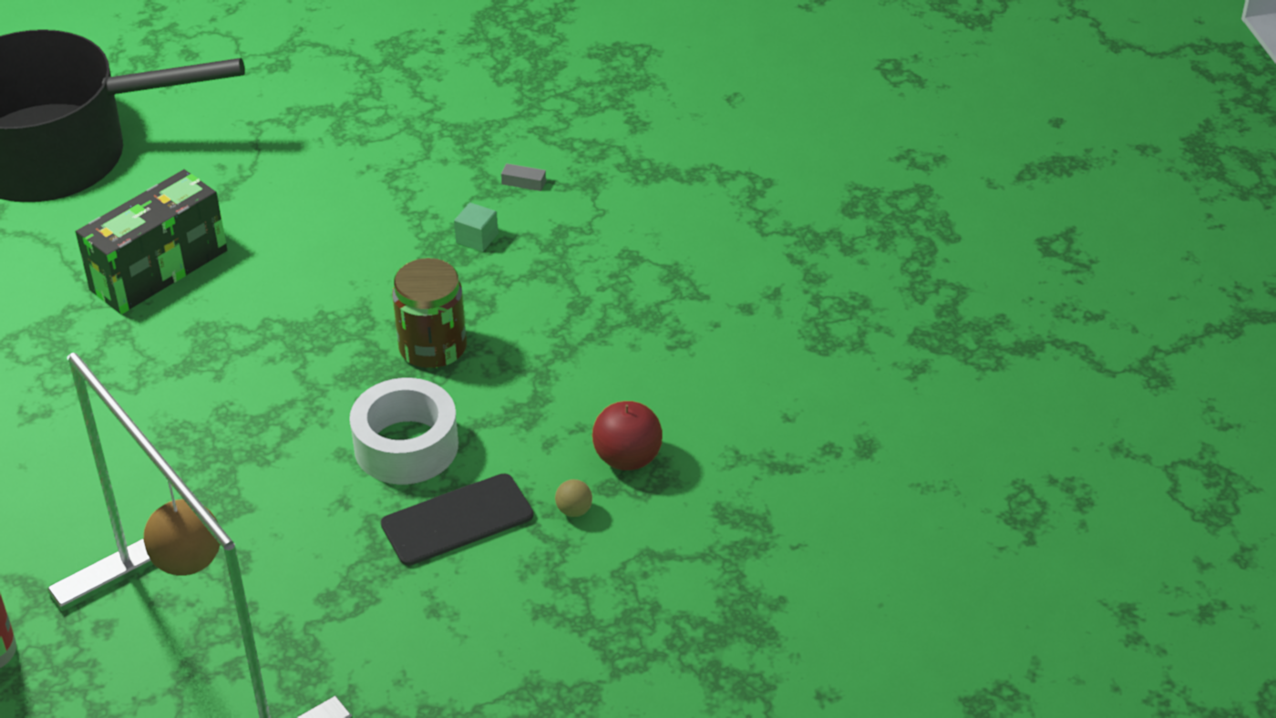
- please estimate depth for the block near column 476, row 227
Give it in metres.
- About 2.56 m from the camera.
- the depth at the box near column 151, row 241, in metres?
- That's 2.49 m.
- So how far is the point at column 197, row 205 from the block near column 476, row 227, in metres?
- roughly 0.32 m
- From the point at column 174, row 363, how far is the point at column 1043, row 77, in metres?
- They're about 1.16 m apart.
